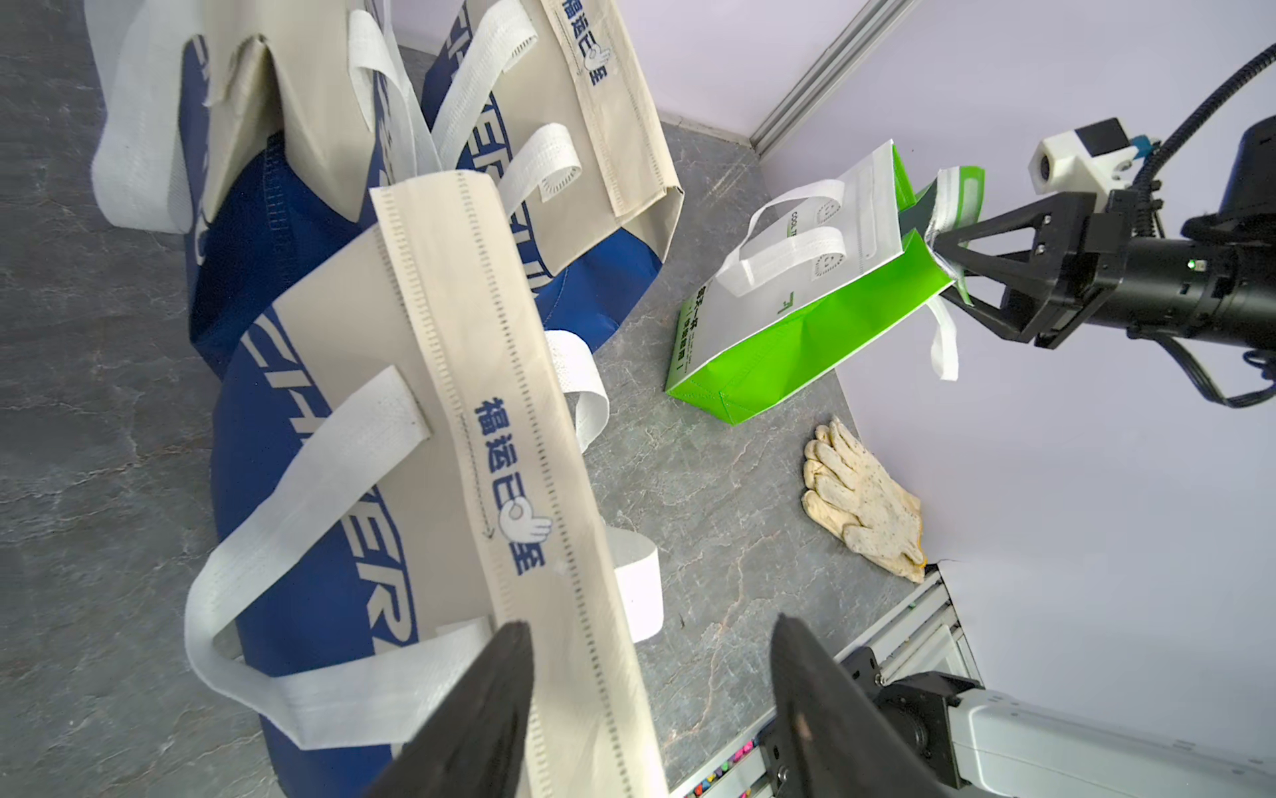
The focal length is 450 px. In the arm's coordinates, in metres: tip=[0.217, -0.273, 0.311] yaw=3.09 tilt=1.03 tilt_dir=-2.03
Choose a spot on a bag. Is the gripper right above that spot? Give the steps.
Bag: pixel (839, 270)
Spot straight below the gripper: (419, 628)
Error right in the image ~ 0.203 m
Error up in the image ~ 0.219 m
Image right, in the arm's axes = (cos(yaw), sin(yaw)) = (cos(3.09), sin(3.09)) = (-0.999, 0.052)
Image up, in the arm's axes = (-sin(yaw), cos(yaw)) = (-0.052, -0.999)
Move = error right * image right + error up * image up = 0.203 * (-0.999, 0.052) + 0.219 * (-0.052, -0.999) = (-0.214, -0.208) m
New position = tip + move = (0.217, -0.273) + (-0.214, -0.208) = (0.003, -0.481) m
Length of the move = sqrt((-0.214)**2 + (-0.208)**2) = 0.298 m
Lined up (within 0.02 m)? 0.298 >= 0.02, so no
